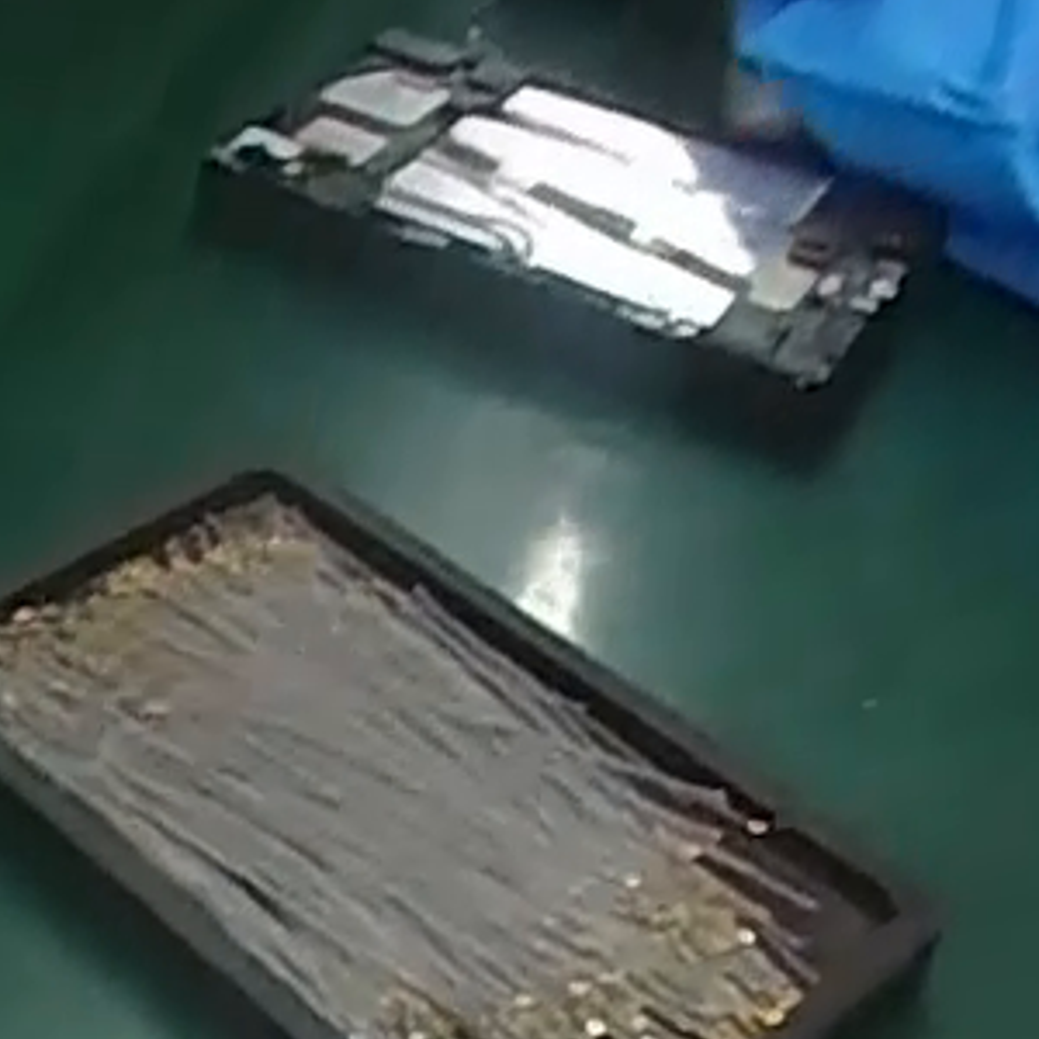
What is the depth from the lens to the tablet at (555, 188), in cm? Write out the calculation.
Edge pixels: (305, 94), (882, 307)
Real size across the line of sight: about 23.4 cm
Size in the image = sqrt((882 - 305)^2 + (307 - 94)^2) = 615 px
Focal length: about 2090 px
Depth = focal length * real size / size in the image = 2090 * 23.4 / 615 = 79.5 cm
